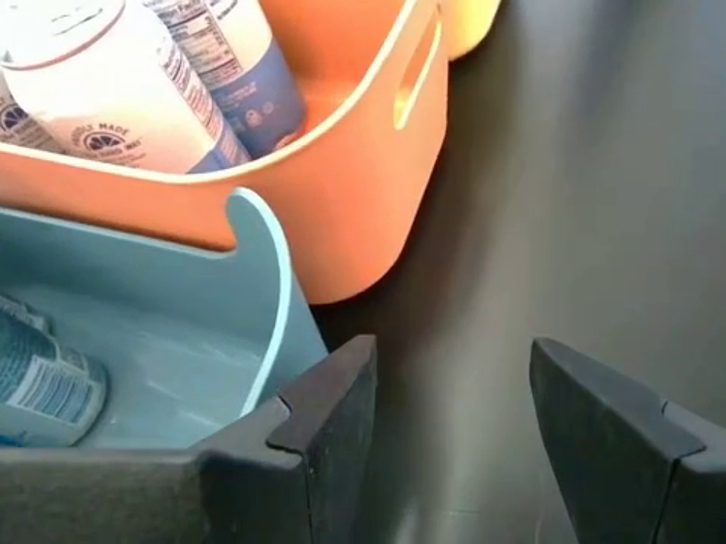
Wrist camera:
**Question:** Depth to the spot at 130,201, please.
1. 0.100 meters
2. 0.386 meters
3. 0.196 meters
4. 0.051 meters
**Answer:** 3

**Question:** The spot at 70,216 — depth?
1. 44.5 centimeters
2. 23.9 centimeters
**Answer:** 2

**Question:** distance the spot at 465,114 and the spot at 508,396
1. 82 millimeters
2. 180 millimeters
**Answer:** 2

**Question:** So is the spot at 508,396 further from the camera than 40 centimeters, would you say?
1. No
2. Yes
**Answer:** 1

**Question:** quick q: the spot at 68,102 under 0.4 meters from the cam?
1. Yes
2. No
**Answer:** 1

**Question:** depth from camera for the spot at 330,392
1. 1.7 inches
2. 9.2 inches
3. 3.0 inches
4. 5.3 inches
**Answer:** 3

